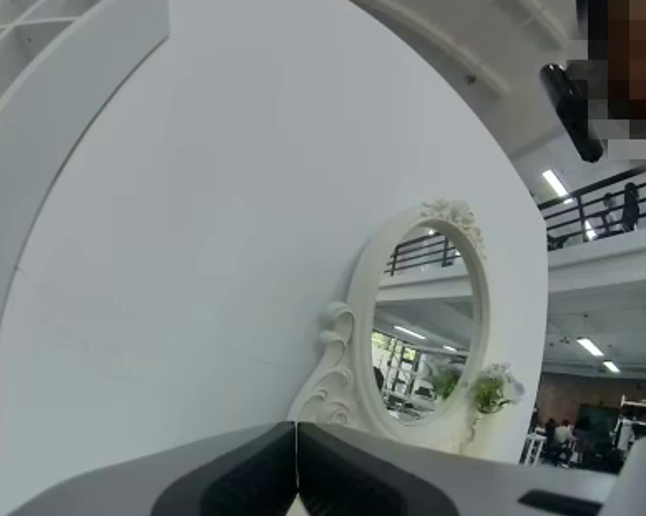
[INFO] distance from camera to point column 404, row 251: 0.695 m
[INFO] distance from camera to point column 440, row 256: 0.758 m
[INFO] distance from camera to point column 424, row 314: 0.699 m
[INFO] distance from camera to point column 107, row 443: 0.339 m
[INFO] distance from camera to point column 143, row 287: 0.465 m
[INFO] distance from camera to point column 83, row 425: 0.331 m
